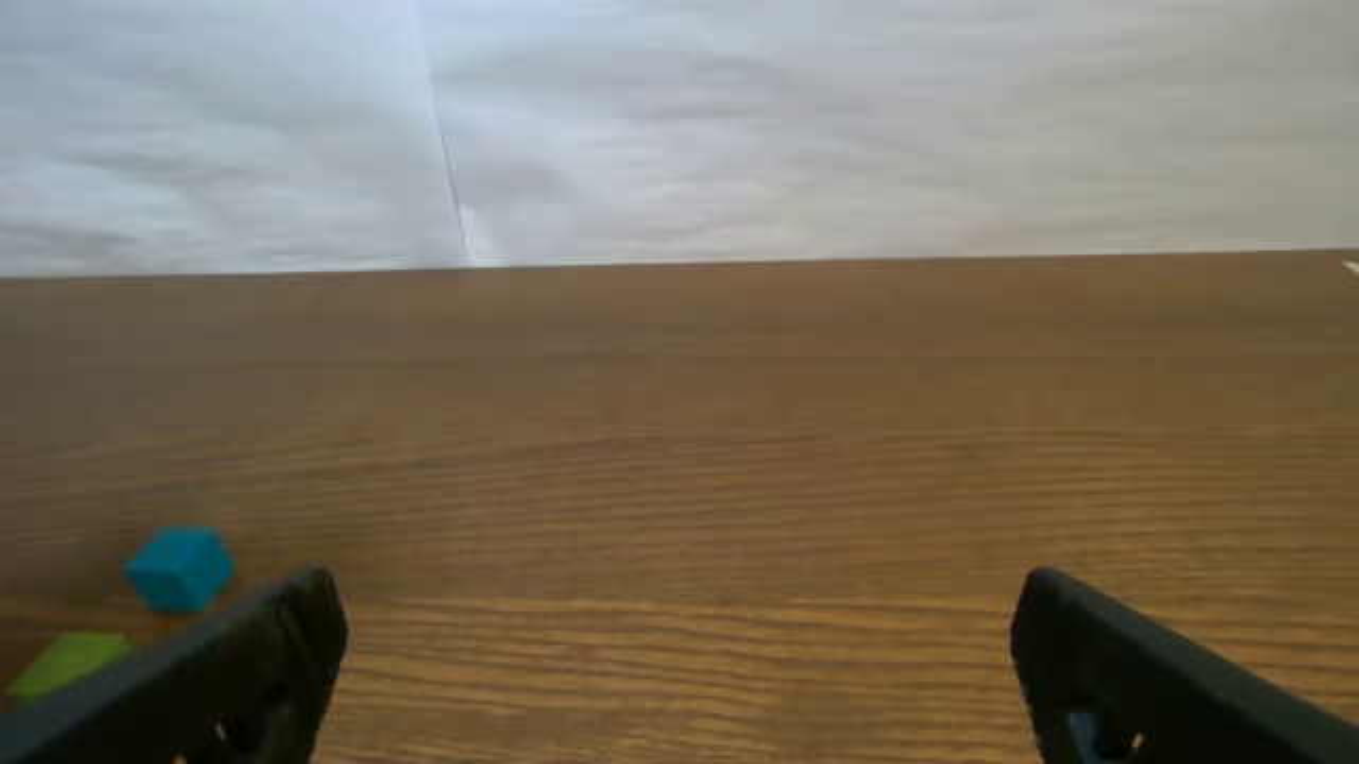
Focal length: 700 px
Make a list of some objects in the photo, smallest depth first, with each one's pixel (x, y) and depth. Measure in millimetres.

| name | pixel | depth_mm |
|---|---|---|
| green block | [71, 656] | 262 |
| blue cube | [177, 569] | 307 |

